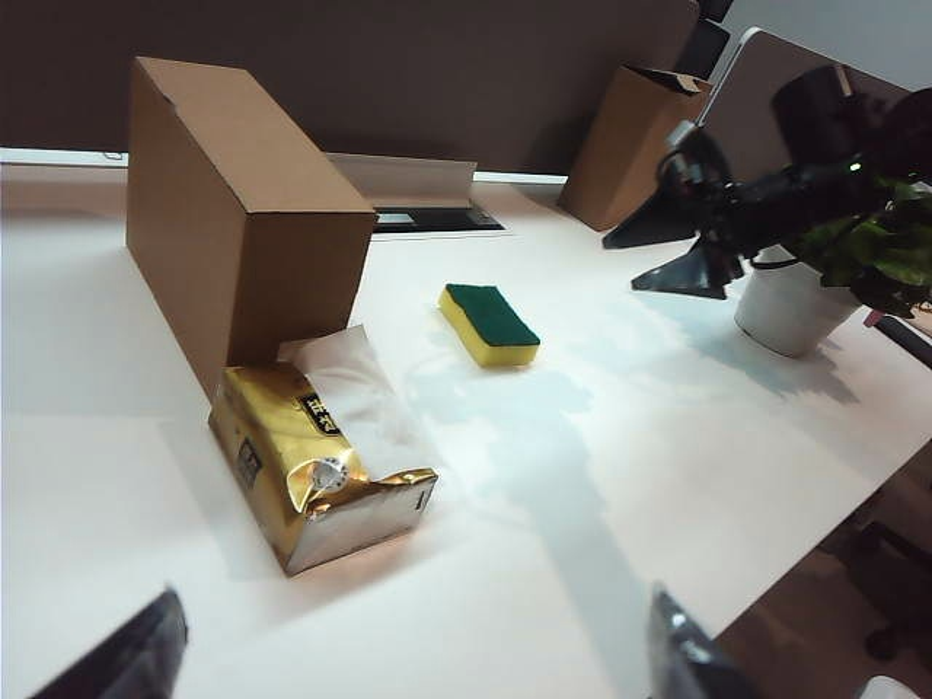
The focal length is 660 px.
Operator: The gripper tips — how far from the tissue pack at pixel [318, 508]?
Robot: 31.2 centimeters
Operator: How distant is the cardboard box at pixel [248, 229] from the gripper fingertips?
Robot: 34.9 centimeters
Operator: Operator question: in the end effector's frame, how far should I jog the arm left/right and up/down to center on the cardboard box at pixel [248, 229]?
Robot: left: 13.3 centimeters, then down: 5.0 centimeters
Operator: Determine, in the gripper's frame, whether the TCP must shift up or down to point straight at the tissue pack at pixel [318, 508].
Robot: down
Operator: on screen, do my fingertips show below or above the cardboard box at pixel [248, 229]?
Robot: below
